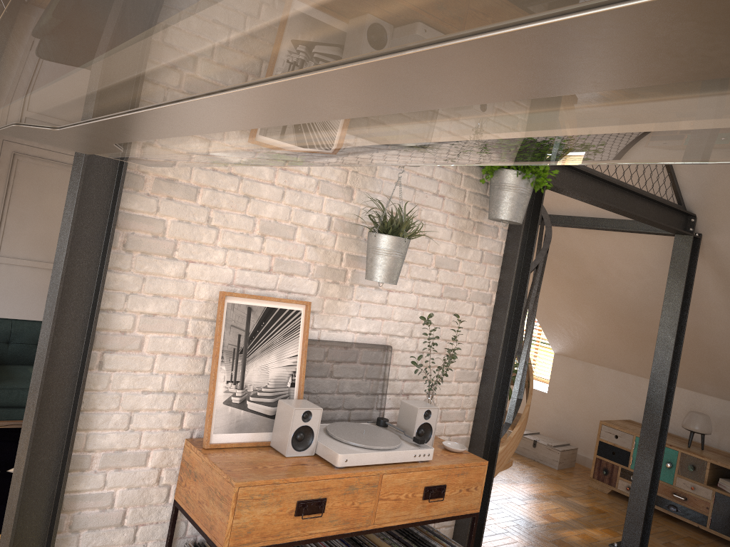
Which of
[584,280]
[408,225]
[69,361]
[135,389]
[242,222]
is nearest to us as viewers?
[69,361]

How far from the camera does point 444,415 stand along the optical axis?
3298mm

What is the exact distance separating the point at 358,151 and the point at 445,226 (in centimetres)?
279

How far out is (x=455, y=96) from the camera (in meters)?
0.24

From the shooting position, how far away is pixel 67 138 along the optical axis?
645 millimetres

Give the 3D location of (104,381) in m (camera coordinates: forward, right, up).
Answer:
(2.22, -0.92, -0.47)

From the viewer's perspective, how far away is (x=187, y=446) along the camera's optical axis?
237 cm

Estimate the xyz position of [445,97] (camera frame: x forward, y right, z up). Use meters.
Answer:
(0.24, 0.03, 0.06)

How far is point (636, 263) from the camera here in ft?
17.5

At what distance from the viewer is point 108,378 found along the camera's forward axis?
87.8 inches

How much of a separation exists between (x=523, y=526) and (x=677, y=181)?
2.76 meters

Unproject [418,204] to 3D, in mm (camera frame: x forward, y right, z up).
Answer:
(2773, 236, 187)

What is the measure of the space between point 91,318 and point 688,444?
5336 mm

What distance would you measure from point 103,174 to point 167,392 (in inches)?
33.1

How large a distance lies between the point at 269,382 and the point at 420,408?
0.71 metres

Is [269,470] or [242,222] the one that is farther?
[242,222]

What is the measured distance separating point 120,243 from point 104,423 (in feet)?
2.10

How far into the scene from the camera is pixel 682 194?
14.8 ft

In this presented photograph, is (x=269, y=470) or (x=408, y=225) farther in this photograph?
(x=408, y=225)

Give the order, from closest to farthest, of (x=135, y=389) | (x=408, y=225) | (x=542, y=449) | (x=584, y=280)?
(x=135, y=389) < (x=408, y=225) < (x=584, y=280) < (x=542, y=449)

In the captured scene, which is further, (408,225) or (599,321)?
(599,321)

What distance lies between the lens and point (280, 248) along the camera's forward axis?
8.54ft

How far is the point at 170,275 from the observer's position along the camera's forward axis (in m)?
2.33
